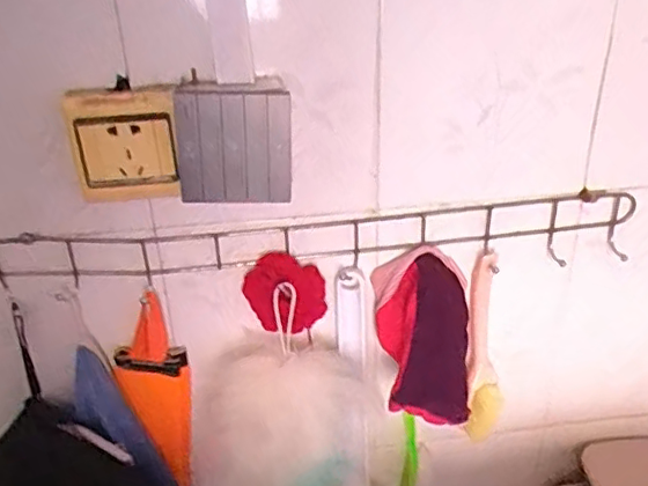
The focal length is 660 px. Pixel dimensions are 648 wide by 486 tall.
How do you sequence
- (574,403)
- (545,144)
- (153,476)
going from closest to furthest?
(545,144), (153,476), (574,403)

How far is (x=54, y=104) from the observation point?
49.6cm

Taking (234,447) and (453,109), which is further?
(234,447)

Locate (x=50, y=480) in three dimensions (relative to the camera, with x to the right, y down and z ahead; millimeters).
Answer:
(-262, 228, 636)

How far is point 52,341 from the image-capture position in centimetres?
57.4

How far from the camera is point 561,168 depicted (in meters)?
0.585

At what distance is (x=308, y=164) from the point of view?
53.0cm

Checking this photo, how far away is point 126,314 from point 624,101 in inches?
19.18

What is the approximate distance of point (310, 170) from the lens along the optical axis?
0.534 meters

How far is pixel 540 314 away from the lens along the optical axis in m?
0.670

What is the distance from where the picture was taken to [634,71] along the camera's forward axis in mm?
555

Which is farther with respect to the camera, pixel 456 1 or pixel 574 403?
pixel 574 403

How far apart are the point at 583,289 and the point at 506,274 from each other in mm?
91

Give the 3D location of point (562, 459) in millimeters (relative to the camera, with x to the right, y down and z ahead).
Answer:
(279, 253, 765)

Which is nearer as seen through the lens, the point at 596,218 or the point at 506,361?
the point at 596,218

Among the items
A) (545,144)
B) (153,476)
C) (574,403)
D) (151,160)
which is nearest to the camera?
(151,160)

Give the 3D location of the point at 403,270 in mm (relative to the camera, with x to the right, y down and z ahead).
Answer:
(72, 25, 599)

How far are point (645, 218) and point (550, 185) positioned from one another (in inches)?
4.36

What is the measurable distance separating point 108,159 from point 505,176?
0.330 m

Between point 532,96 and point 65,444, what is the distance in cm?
52.4

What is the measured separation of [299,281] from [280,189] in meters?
0.107

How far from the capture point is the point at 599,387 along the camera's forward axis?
0.730 metres

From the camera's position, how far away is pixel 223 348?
0.629 m
